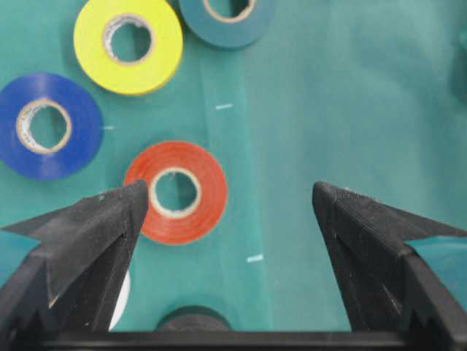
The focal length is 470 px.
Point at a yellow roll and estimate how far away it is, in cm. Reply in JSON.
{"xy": [128, 44], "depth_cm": 34.8}
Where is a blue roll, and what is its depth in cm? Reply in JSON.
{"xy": [45, 124], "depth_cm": 34.7}
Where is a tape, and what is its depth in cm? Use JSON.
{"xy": [176, 191], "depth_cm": 35.8}
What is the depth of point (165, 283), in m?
0.360
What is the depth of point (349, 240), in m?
0.120
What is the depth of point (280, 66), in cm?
36.5
